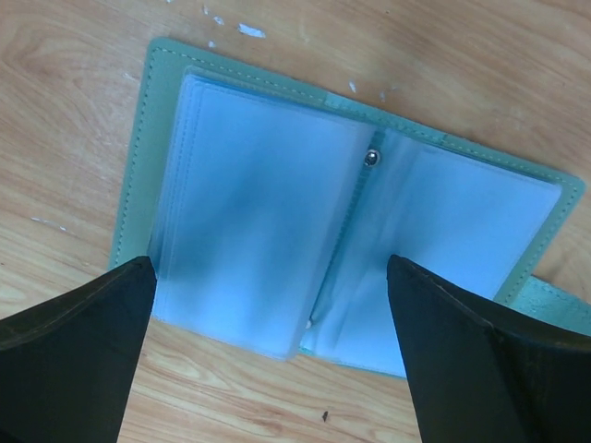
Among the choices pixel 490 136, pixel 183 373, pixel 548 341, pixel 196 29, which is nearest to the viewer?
pixel 548 341

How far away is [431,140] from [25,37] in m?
0.138

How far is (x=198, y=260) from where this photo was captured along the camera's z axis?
14.3cm

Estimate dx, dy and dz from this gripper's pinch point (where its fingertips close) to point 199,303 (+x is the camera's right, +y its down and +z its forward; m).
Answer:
(-0.021, 0.014, 0.001)

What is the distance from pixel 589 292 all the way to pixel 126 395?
0.607ft

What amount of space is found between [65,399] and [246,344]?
80 millimetres

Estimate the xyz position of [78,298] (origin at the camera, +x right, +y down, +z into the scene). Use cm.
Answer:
(-5.6, 2.0, 9.8)

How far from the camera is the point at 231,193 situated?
13.4 centimetres

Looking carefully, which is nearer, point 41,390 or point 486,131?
point 41,390

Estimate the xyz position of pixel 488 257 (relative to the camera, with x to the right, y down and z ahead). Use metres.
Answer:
(0.072, 0.013, 0.152)

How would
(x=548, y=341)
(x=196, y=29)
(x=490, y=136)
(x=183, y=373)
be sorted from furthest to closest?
(x=183, y=373) → (x=490, y=136) → (x=196, y=29) → (x=548, y=341)

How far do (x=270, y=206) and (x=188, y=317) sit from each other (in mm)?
56

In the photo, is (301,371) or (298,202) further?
(301,371)

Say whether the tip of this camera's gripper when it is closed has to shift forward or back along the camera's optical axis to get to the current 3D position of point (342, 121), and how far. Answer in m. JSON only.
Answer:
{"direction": "back", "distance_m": 0.021}

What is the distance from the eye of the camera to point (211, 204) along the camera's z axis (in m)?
0.135

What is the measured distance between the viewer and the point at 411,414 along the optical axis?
0.192 meters

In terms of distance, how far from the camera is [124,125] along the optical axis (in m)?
0.133

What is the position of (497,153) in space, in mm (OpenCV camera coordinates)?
(72, -24, 145)

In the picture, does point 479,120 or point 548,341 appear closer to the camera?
point 548,341

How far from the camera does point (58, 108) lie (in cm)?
12.9

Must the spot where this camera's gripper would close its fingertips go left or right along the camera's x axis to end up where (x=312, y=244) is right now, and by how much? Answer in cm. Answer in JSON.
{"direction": "right", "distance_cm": 2.1}

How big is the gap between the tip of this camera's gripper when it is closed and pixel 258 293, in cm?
1.0

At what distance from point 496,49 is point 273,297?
0.114 m

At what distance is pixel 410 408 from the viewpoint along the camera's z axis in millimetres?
191

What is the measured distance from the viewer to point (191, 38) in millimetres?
125

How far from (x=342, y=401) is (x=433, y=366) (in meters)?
0.092

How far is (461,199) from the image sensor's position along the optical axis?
143 millimetres
